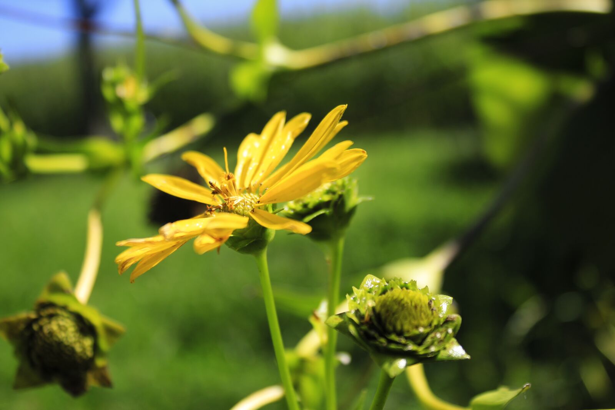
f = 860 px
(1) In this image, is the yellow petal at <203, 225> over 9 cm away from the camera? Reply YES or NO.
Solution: YES
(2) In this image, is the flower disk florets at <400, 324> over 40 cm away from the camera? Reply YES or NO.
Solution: NO
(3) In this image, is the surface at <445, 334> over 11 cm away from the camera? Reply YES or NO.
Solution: YES
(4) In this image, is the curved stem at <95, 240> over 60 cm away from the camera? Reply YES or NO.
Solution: NO
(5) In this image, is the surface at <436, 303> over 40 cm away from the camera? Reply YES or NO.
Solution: NO
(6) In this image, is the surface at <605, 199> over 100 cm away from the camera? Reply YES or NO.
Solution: NO
